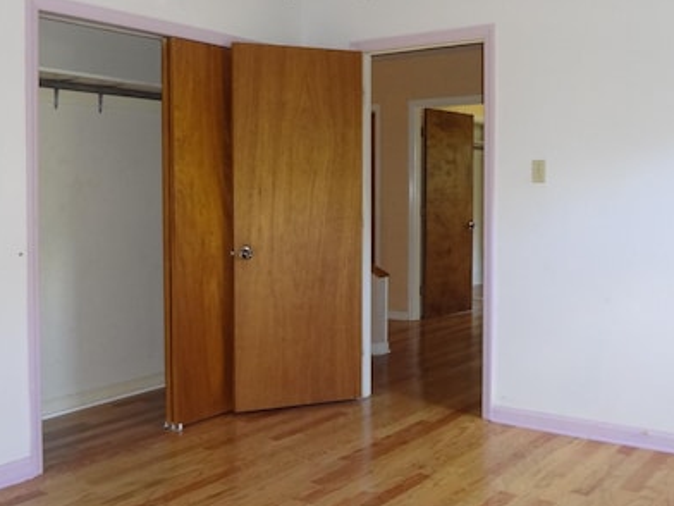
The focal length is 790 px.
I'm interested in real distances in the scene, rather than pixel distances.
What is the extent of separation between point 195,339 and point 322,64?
164cm

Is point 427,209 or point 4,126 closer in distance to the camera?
point 4,126

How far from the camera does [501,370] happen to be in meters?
4.19

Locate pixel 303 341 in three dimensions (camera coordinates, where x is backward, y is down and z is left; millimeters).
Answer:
(-4432, 491, 188)

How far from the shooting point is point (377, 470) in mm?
3455

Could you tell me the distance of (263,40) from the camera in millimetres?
4494

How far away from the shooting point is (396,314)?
7410 millimetres

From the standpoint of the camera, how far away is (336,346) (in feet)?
14.8

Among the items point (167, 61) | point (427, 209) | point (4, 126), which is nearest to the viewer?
point (4, 126)

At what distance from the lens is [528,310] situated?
161 inches

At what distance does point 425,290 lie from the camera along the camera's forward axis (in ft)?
24.3

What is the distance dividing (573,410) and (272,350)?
5.20ft

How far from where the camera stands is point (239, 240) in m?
4.18

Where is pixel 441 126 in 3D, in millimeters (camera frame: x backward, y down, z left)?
(-7633, -1227, -1007)

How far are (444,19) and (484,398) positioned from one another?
2.03 meters

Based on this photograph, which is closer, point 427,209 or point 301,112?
point 301,112

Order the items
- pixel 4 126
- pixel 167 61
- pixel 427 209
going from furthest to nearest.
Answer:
pixel 427 209
pixel 167 61
pixel 4 126

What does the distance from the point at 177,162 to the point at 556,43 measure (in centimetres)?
198

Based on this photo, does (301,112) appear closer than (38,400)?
No

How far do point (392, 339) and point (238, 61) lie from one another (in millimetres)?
3030

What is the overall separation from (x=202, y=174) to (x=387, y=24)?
1.37 m

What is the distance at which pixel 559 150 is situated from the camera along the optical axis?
12.9 feet

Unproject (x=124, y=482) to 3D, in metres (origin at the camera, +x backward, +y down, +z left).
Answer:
(-3.32, 0.95, 0.88)
